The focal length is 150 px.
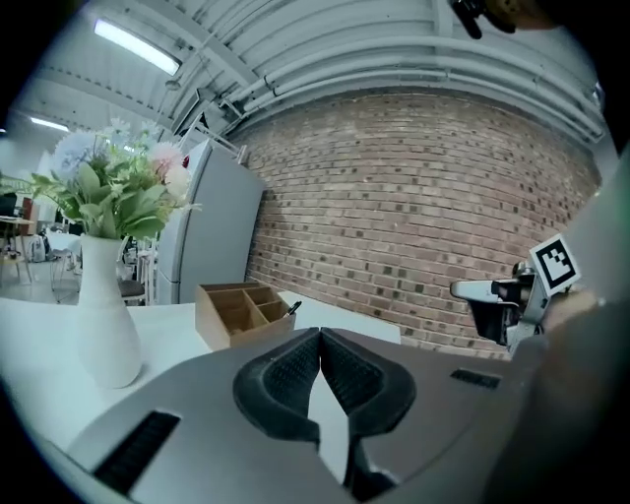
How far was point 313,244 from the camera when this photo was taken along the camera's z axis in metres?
0.946

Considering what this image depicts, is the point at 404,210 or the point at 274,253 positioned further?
the point at 274,253

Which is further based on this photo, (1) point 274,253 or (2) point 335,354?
(1) point 274,253

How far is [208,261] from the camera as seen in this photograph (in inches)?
32.30

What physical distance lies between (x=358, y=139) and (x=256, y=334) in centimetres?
121.7

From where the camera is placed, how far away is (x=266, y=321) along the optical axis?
0.969ft

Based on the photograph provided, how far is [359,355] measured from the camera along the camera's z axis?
0.224 ft

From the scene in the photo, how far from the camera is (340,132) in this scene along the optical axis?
0.943 meters

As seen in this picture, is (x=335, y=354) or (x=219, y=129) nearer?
(x=335, y=354)

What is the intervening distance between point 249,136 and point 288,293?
1.964m

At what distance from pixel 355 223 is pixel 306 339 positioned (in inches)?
32.29

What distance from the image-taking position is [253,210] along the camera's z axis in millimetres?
1078

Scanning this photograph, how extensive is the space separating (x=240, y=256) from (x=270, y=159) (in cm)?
93.3

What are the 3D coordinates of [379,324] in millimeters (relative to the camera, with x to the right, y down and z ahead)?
(266, 300, 578)

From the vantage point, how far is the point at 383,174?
2.596 ft

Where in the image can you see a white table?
[158, 335]

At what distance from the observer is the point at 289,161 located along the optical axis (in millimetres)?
1117

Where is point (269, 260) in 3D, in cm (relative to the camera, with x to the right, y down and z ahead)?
(-36.3, 4.5, 109.5)
